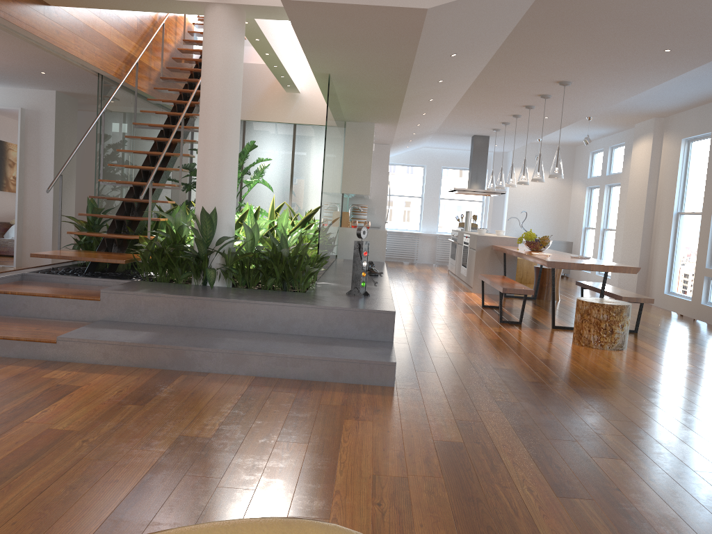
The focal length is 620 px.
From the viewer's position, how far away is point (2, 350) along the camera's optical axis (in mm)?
3810

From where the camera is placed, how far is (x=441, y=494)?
235cm

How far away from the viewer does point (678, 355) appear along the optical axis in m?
5.33

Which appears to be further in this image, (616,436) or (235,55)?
(235,55)

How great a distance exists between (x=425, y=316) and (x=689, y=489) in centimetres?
403

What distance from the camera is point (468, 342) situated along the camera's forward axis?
527 cm

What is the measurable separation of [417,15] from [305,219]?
255 centimetres

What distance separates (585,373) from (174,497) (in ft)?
10.6

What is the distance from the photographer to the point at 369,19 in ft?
12.9

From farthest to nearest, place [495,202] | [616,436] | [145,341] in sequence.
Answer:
[495,202], [145,341], [616,436]

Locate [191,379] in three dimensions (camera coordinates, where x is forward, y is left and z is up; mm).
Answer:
(3607, 962, -661)

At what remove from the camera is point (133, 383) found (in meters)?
3.46

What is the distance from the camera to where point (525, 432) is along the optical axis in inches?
122

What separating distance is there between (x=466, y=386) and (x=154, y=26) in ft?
19.6

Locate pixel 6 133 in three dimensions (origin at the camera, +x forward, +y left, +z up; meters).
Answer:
(8.04, 4.56, 1.74)

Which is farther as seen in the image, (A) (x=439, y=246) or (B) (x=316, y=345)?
(A) (x=439, y=246)

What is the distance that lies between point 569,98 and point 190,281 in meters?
4.84

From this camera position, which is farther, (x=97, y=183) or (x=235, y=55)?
(x=97, y=183)

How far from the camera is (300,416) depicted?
310 centimetres

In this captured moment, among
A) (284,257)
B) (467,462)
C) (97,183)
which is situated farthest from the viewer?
(97,183)

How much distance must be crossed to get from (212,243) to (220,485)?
115 inches

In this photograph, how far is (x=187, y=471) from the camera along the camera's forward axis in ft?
7.85

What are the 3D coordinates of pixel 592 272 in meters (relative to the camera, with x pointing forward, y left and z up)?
(11.38, -4.37, -0.11)
